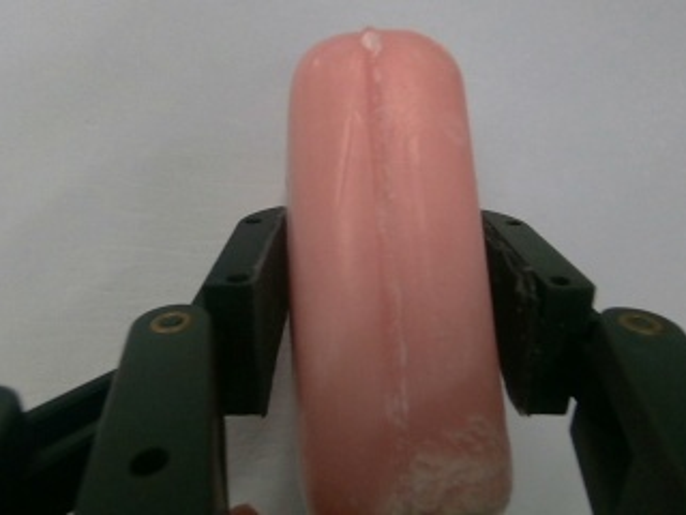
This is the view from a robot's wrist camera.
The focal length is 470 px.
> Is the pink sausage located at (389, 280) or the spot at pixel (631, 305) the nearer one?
The pink sausage located at (389, 280)
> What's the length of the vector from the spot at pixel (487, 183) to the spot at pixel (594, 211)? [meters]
Approximately 0.032 m
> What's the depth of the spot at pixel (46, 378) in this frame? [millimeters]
Approximately 107 mm
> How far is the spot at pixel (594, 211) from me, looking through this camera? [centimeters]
Approximately 13.1 cm
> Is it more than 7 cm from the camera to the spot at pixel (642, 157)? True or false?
True
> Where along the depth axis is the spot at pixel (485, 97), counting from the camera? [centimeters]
Approximately 13.5 cm
